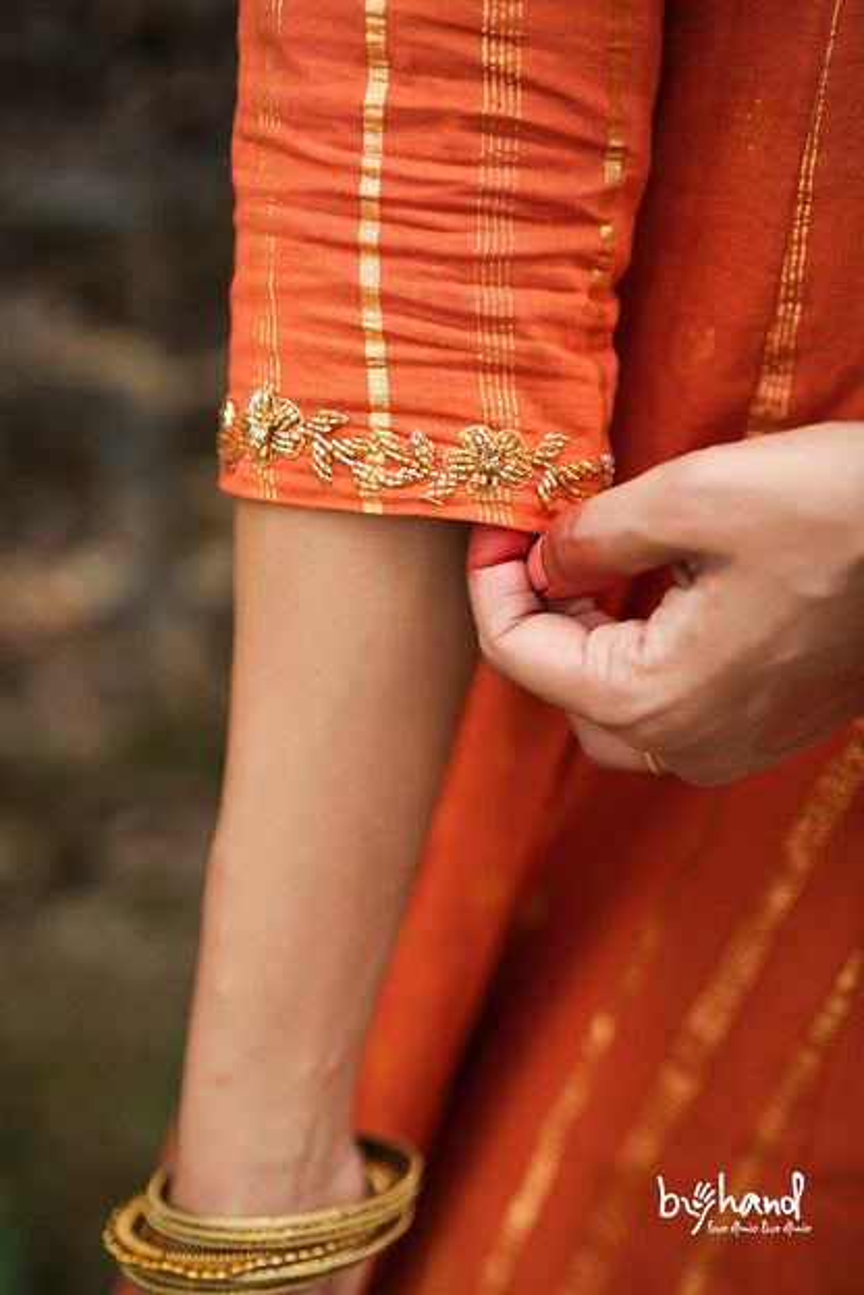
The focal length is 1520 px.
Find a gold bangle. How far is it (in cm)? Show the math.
Position in the image: (264, 1235)
Endpoints: (119, 1260), (414, 1206)
Apparent span = sqrt((414 - 119)^2 + (1260 - 1206)^2) = 300 px
True span ≈ 6.9 cm
Depth = focal length * true span / apparent span = 1520 * 6.9 / 300 = 35.0 cm
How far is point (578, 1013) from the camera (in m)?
0.404
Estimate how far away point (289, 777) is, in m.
0.334
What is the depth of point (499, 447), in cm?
30.7
